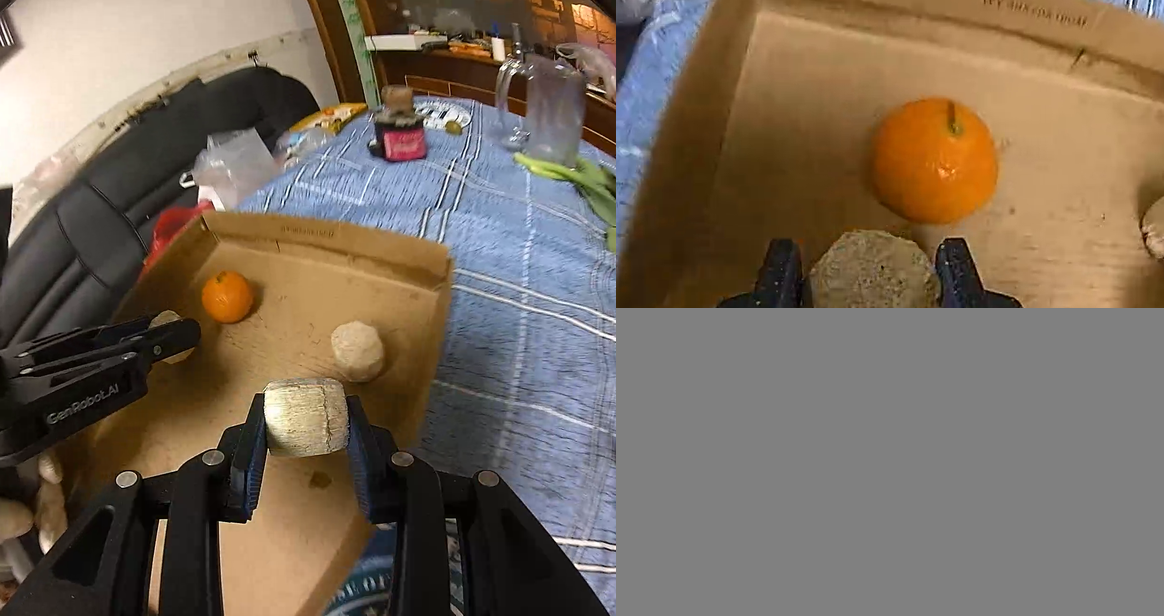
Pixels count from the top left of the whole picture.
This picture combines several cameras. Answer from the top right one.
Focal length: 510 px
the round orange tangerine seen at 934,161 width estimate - 0.037 metres
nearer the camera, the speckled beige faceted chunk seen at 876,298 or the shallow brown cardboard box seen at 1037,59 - the speckled beige faceted chunk
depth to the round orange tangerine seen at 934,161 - 0.133 metres
